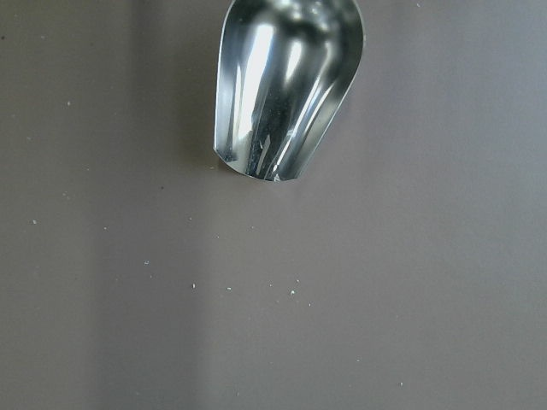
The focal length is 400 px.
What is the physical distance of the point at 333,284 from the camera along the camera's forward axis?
1.063 ft

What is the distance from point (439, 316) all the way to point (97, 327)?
0.284 meters

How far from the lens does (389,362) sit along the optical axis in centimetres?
33.1

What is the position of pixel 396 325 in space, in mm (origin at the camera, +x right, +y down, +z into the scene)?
(101, 101, 328)

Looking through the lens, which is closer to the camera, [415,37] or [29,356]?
[415,37]

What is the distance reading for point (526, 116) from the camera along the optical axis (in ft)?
1.018

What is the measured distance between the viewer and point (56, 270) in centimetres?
32.2

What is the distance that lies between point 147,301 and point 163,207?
7.9 centimetres

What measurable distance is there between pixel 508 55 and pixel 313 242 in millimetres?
210

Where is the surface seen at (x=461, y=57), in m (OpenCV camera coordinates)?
(0.145, -0.113, 0.306)

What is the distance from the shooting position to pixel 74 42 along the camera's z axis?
0.304 meters

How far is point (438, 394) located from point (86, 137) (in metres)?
0.359

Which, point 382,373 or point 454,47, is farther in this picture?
point 382,373

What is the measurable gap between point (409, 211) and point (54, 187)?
28.5cm

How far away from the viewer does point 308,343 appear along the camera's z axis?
329mm

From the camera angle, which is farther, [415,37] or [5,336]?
[5,336]

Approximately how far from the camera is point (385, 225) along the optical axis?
319 millimetres

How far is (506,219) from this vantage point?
0.319 m

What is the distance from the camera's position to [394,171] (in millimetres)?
315

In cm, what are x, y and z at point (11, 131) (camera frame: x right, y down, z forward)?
(-20.7, -5.7, 31.0)

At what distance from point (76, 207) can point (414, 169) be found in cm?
27.2
